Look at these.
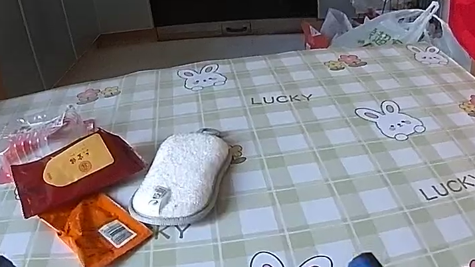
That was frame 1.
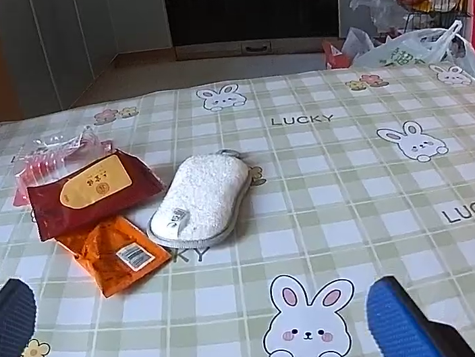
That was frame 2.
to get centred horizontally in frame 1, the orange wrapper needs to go right.
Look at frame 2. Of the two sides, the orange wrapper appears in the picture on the left.
